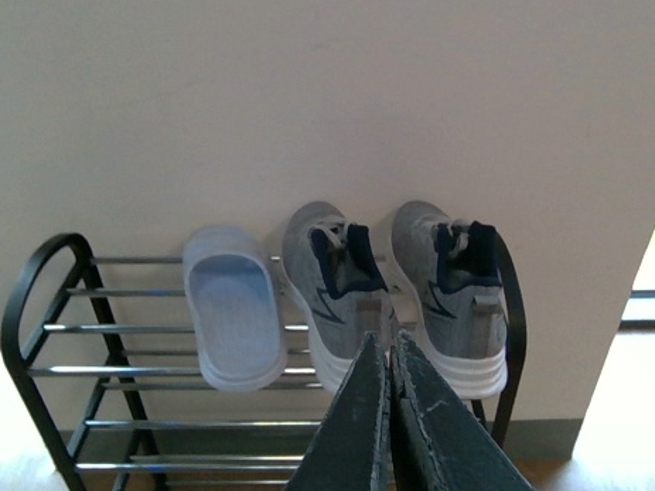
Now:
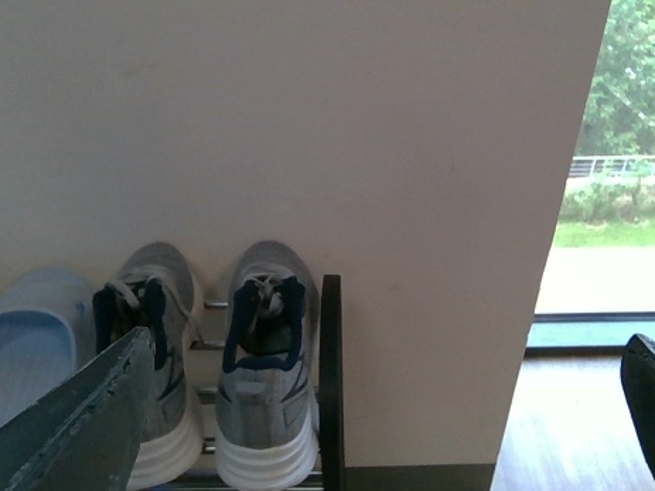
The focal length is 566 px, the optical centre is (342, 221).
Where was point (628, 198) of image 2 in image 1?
hidden
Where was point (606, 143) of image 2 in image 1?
hidden
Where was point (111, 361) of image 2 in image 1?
on the gripper
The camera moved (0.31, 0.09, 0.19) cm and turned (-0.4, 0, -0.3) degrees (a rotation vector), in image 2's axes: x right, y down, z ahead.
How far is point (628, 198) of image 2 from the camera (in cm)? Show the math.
In image 1: hidden, so can't triangulate
Depth by eye ≈ 119.5 cm
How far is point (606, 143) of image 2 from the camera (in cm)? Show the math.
In image 1: hidden, so can't triangulate
Depth by eye ≈ 110.8 cm
